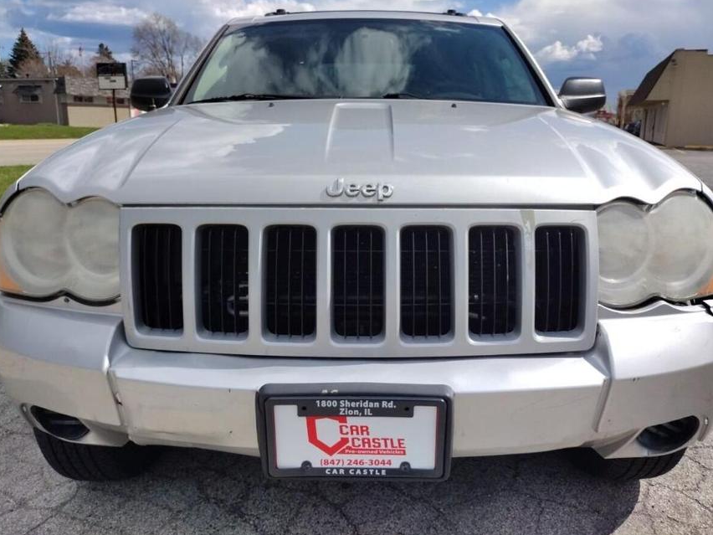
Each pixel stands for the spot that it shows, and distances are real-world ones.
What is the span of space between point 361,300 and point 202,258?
0.45 meters

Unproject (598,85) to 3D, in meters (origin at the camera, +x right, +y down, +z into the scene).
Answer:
(1.28, -0.96, 3.10)

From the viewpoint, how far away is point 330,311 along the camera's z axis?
155 centimetres

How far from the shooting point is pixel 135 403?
156cm

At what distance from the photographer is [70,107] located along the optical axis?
57.5 m

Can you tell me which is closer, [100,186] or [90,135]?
[100,186]

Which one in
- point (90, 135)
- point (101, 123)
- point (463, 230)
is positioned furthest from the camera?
point (101, 123)

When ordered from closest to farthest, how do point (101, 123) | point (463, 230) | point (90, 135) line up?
point (463, 230) → point (90, 135) → point (101, 123)

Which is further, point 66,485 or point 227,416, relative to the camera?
point 66,485

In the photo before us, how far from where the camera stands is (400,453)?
1.55m

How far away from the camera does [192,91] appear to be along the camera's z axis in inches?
111

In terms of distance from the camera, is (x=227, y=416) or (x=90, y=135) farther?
(x=90, y=135)

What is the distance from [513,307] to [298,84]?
5.18 feet

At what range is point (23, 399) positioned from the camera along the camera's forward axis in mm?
1717

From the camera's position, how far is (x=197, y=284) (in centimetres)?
159

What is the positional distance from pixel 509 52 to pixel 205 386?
2313mm

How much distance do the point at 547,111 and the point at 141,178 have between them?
5.28ft

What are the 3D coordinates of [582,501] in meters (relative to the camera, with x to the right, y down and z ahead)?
(0.78, 0.80, 2.04)

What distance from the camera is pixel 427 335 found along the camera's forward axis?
1.60 m

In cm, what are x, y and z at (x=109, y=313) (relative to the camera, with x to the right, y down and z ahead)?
(-68, 13, 165)

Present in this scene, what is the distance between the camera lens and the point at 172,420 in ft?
5.13

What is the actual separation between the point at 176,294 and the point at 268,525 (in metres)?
0.83

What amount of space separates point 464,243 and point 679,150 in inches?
1291
